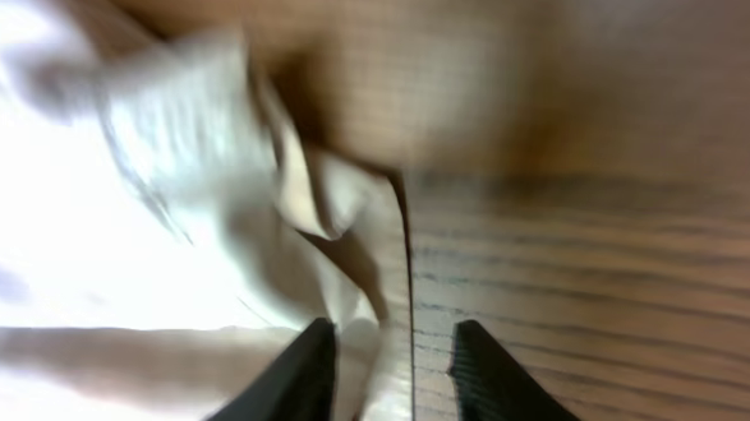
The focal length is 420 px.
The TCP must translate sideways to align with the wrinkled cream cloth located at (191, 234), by 70 mm to the left.
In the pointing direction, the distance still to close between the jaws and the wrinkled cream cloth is 50 mm.
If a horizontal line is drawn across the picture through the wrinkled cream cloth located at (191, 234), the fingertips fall below it.
